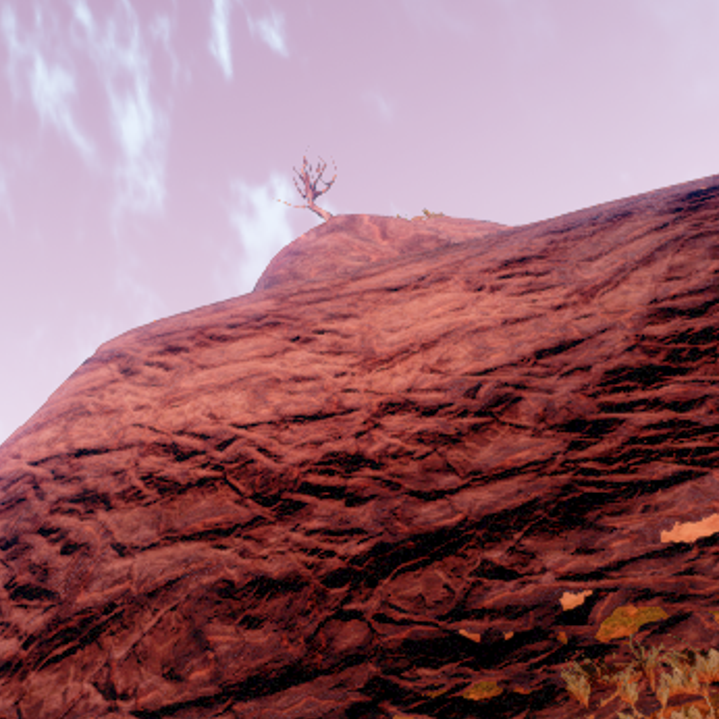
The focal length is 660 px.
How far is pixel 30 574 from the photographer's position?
6.34 metres

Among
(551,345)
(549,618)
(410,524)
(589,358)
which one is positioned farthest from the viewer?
(551,345)

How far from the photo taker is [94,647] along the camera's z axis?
201 inches

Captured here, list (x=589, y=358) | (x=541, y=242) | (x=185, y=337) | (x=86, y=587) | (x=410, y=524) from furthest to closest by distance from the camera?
(x=185, y=337)
(x=541, y=242)
(x=589, y=358)
(x=86, y=587)
(x=410, y=524)

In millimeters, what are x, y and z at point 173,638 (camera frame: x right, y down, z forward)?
(-1445, 2174, 4884)

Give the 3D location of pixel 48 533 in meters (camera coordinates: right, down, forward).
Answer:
(-3.39, 1.91, 6.99)

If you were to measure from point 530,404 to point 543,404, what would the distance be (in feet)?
0.47

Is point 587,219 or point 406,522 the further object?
point 587,219

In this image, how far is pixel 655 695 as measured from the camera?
8.68 feet

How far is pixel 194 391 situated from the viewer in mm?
9811

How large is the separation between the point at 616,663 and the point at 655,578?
897mm

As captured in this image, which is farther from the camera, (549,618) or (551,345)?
(551,345)

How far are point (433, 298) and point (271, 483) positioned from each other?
5.03m

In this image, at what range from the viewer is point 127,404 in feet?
32.7

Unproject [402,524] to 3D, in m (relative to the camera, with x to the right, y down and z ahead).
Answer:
(0.35, 1.41, 5.45)

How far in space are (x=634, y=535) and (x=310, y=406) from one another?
16.1 ft

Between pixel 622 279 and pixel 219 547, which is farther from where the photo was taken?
pixel 622 279

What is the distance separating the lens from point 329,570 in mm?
5071

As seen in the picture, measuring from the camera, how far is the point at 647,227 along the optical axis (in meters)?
10.0

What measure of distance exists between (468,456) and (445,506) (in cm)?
88

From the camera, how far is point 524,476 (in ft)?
18.4

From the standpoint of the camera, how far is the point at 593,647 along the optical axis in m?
3.23

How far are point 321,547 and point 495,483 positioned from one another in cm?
160
